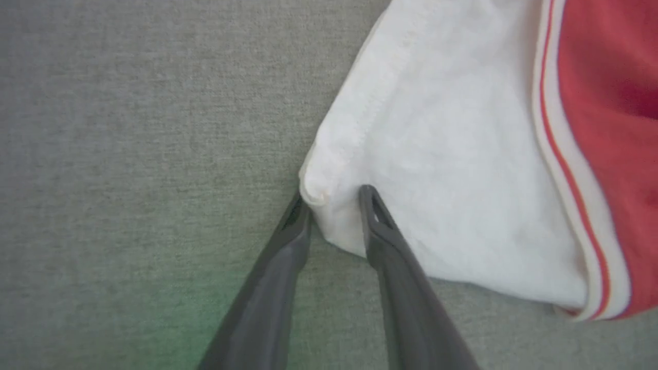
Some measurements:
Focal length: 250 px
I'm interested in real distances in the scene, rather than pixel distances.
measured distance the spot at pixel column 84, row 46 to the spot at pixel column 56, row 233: 3 inches.
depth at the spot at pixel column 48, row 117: 3 inches.
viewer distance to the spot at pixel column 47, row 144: 3 inches.
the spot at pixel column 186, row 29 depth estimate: 4 inches.
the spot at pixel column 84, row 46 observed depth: 4 inches.
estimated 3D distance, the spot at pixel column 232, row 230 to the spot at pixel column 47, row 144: 3 inches.
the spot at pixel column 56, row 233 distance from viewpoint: 3 inches.
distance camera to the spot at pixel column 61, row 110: 3 inches.
